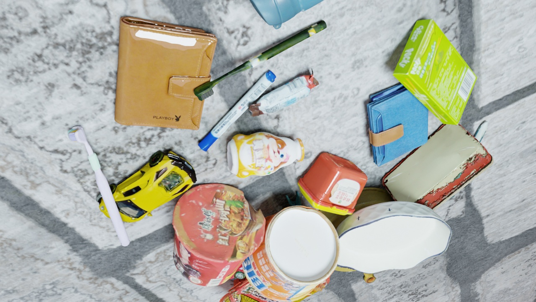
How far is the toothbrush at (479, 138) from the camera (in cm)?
74.7
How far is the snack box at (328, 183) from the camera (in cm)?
63.1
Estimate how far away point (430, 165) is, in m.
0.631
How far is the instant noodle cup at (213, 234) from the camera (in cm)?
59.5
